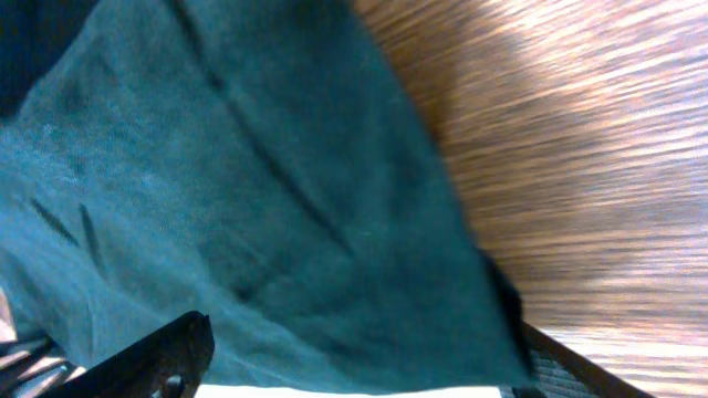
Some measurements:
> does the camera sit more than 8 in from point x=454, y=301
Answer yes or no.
no
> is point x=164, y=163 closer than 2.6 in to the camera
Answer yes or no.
no
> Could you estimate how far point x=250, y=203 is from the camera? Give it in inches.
Its depth is about 4 in.
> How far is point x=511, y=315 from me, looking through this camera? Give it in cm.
9 cm.
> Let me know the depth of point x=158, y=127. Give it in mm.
Around 115 mm.
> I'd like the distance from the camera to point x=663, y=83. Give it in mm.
The camera is 61 mm from point x=663, y=83.
